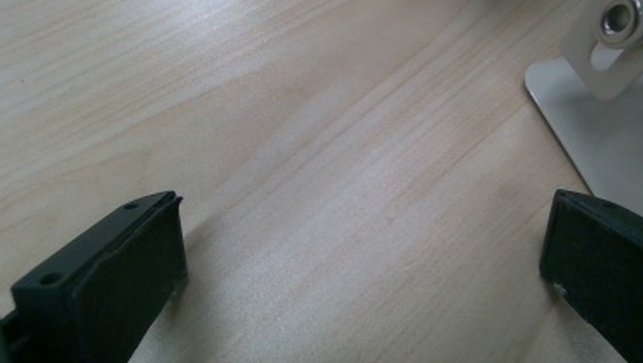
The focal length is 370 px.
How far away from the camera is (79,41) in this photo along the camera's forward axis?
0.137 metres

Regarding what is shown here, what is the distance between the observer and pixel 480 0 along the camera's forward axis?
147 millimetres

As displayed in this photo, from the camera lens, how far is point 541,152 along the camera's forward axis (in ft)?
0.383

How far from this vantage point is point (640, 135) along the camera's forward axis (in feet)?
0.385

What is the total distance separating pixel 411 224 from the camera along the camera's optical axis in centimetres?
10.6

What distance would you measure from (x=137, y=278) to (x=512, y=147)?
0.364 feet

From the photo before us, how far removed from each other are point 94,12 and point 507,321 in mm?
177

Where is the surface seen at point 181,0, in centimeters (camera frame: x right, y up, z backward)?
(-5.5, 7.2, -14.7)

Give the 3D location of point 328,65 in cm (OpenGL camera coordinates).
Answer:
(0.2, 4.1, -13.2)

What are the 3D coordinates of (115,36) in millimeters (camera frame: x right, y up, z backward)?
(-77, 54, -138)

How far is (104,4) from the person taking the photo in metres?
0.146

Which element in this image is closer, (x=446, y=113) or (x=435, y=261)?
(x=435, y=261)

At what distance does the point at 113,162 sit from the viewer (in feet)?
0.377

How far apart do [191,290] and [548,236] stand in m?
0.089

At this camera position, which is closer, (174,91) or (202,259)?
(202,259)

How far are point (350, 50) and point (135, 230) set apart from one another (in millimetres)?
98

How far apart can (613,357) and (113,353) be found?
0.368 ft

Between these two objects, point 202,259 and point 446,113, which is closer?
point 202,259

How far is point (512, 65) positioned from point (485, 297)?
85mm

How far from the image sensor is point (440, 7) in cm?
14.6

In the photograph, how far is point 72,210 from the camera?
0.354 feet
